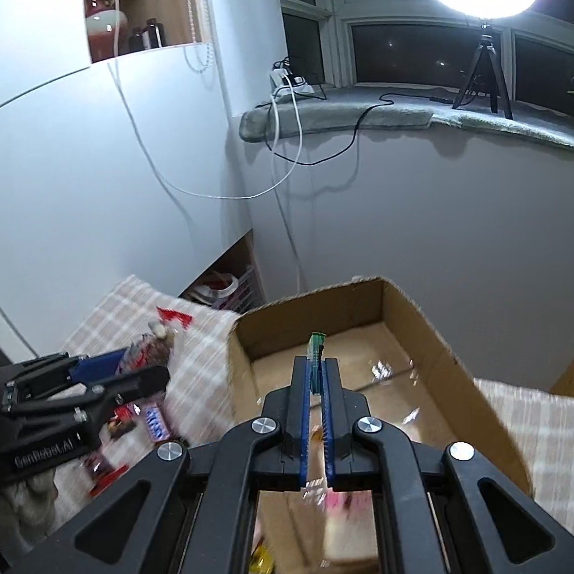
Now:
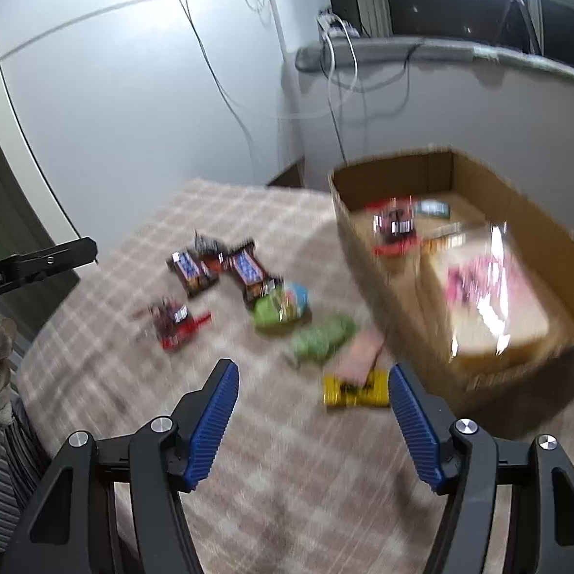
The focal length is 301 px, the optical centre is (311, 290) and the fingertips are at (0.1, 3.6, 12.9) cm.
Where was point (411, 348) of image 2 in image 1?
[287, 551]
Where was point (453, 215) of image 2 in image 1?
[376, 359]
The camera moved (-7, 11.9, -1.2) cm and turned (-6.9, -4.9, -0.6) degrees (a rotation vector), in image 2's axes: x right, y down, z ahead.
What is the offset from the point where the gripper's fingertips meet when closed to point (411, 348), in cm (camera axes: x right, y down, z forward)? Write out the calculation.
Same point in image 1: (287, 551)
Lens distortion: too large to triangulate
Estimated depth ~ 18.6 cm
Right of the camera ~ 6.6 cm
Down from the camera ~ 3.8 cm
From the fingertips = (right, down, depth) - fingertips = (6.6, 3.8, 18.6) - (0.1, 3.6, 12.9) = (6.5, 0.2, 5.7) cm
Between the fingers? no
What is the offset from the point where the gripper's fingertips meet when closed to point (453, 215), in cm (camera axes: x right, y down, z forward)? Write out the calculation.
Same point in image 1: (376, 359)
Lens distortion: too large to triangulate
Estimated depth ~ 30.2 cm
Right of the camera ~ 15.9 cm
Down from the camera ~ -8.5 cm
From the fingertips = (right, down, depth) - fingertips = (15.9, -8.5, 30.2) - (0.1, 3.6, 12.9) = (15.8, -12.1, 17.3) cm
Between the fingers? no
